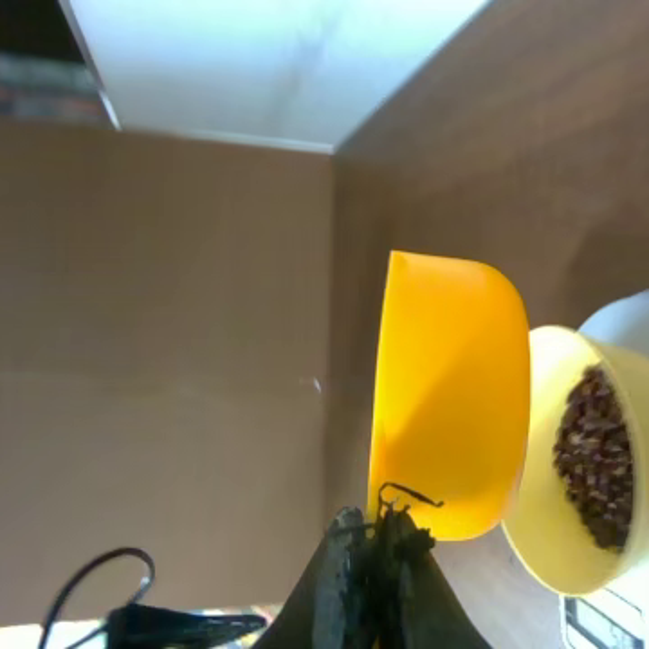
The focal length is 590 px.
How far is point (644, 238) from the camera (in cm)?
33.1
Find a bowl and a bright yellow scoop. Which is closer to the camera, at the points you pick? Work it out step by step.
Bowl: at (568, 561), depth ≈ 27.8 cm
Bright yellow scoop: at (451, 386), depth ≈ 12.0 cm
Comparison: 12.0 < 27.8
Closer to the camera: bright yellow scoop
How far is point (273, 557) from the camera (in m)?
1.05
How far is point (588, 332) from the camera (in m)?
0.31
